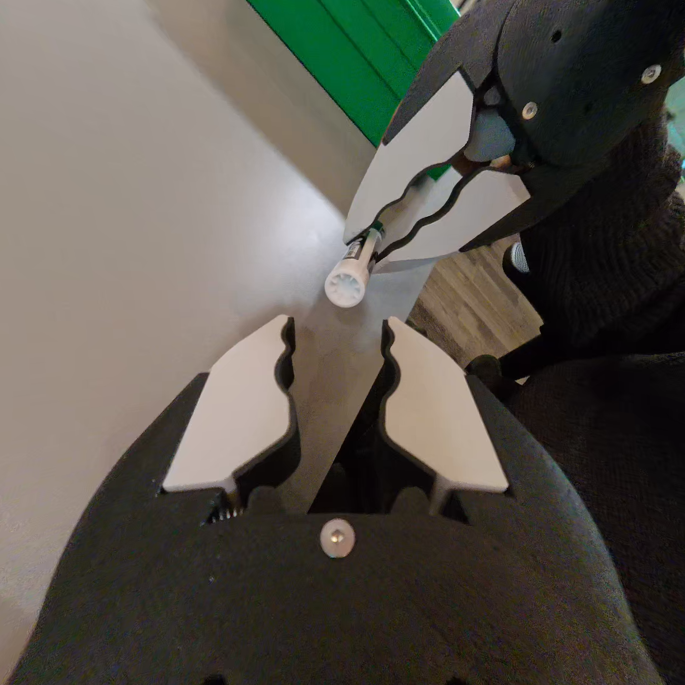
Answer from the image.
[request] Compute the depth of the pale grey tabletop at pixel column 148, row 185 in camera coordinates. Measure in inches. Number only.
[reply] 6.6
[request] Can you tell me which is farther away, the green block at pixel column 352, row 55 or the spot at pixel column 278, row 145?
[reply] green block at pixel column 352, row 55
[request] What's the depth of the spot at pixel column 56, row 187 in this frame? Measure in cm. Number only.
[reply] 14.0
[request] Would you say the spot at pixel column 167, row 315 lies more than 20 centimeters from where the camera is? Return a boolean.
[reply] False
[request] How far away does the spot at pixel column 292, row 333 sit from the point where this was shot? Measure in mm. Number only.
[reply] 122
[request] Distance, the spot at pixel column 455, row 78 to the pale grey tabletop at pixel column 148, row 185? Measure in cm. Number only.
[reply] 17.0
